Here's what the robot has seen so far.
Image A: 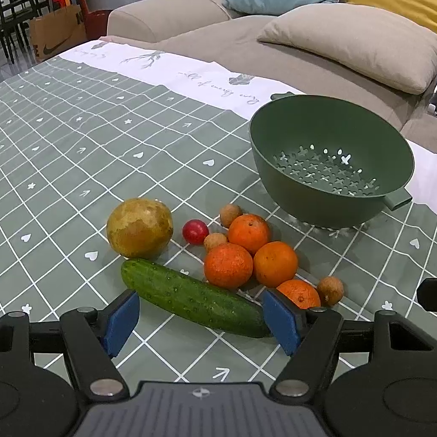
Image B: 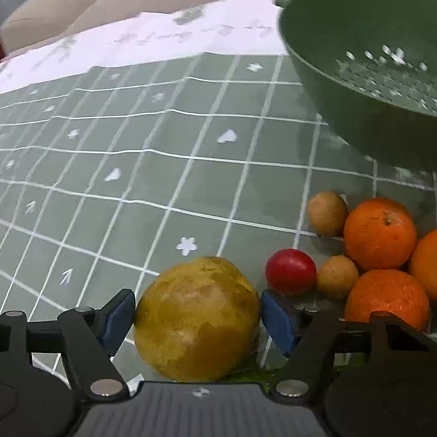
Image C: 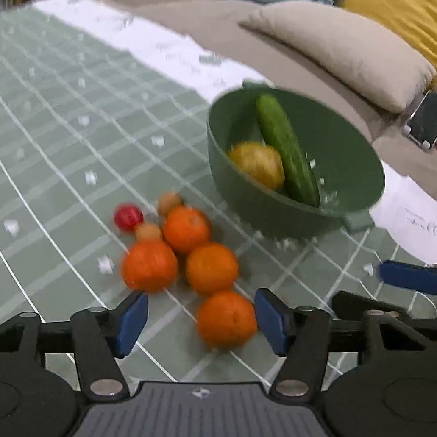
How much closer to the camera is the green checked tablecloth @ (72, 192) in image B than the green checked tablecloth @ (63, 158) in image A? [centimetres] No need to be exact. 18 cm
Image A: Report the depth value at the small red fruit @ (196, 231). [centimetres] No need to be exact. Approx. 32 cm
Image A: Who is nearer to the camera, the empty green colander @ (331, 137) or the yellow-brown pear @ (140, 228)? The yellow-brown pear
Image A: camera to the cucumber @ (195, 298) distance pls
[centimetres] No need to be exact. Approx. 26 cm
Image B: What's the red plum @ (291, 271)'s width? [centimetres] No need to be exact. Approx. 3 cm
